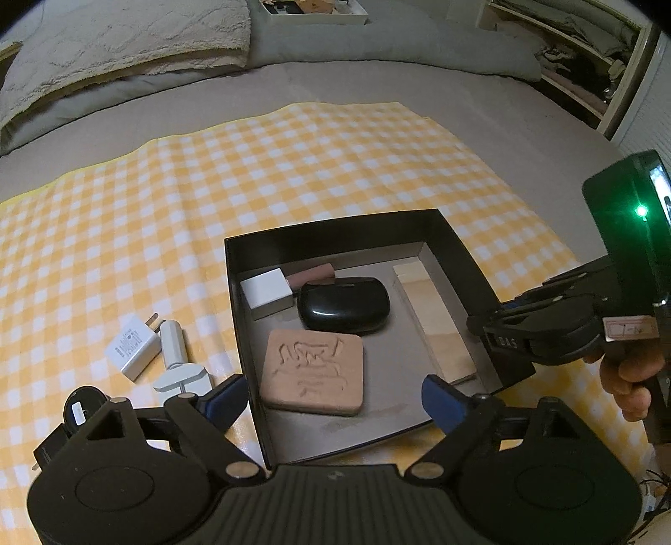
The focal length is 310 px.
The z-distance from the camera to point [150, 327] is 25.1 centimeters.
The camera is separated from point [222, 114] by 47.3 centimeters.
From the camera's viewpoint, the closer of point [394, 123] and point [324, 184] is point [324, 184].
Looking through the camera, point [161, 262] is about 29.0 centimeters away.
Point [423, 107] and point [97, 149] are 67.0 centimeters apart.
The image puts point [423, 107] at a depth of 57.2 centimeters.
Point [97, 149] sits 40.1 centimeters from the camera.
